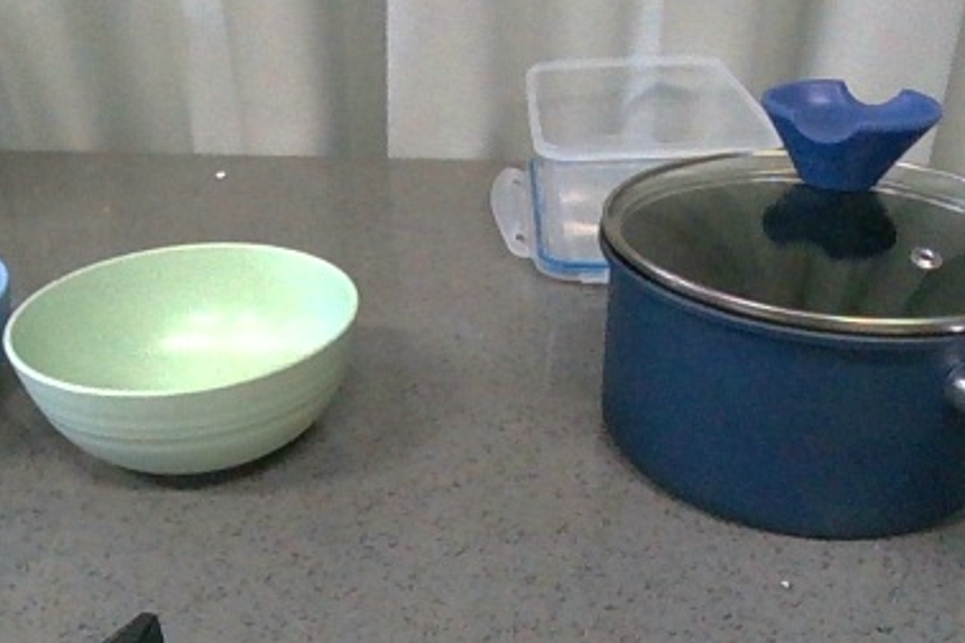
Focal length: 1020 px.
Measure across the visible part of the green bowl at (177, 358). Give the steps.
Real size ~ 12.3 cm
Opposite edges: (8, 358), (348, 358)
Apparent size = 348 - 8 = 340 px
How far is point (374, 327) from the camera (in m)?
0.499
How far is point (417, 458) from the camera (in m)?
0.398
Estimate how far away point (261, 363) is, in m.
0.444
